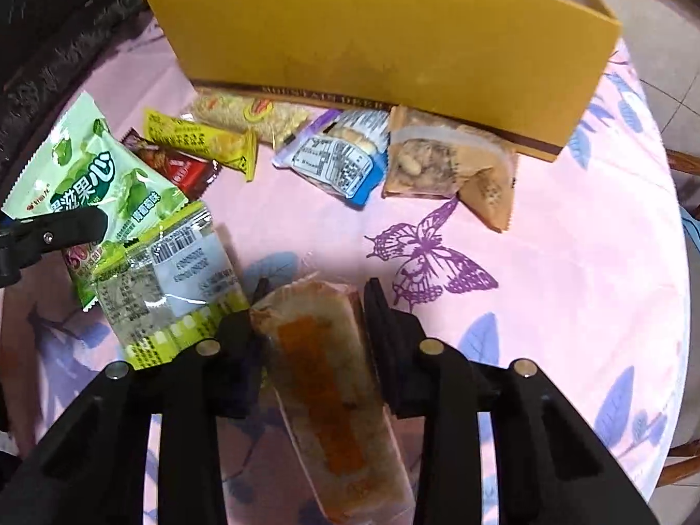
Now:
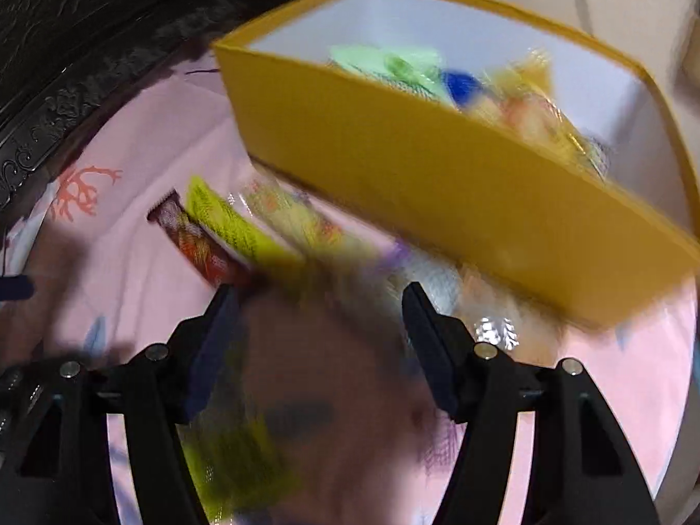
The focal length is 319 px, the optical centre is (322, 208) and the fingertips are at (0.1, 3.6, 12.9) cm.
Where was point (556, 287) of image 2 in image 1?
[488, 108]
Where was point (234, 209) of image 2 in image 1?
[183, 119]
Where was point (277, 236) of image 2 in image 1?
[221, 125]
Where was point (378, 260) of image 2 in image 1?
[312, 120]
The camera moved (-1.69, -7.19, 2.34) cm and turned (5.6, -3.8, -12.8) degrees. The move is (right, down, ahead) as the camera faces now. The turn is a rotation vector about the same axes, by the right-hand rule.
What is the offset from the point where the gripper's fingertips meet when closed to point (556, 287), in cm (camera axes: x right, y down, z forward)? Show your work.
Match in image 1: (488, 108)
Lens distortion: too large to triangulate
Depth by eye ~ 14.4 cm
Right of the camera ~ 13.6 cm
Down from the camera ~ 4.6 cm
From the fingertips = (right, down, depth) - fingertips = (13.6, 4.6, 14.4) - (0.1, 3.6, 12.9) = (13.5, 1.0, 1.5) cm
Between the fingers? no
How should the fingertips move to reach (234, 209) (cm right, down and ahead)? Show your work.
Match in image 1: (183, 119)
Lens distortion: too large to triangulate
Depth by eye ~ 23.1 cm
Right of the camera = (x - centre x) * depth / focal length = (234 - 322) * 23.1 / 319 = -6.4 cm
Down from the camera = (y - centre y) * depth / focal length = (209 - 208) * 23.1 / 319 = 0.1 cm
From the fingertips = (right, down, depth) - fingertips = (-6.4, 0.1, 23.1) - (0.1, 3.6, 12.9) = (-6.5, -3.5, 10.2) cm
Between the fingers? no
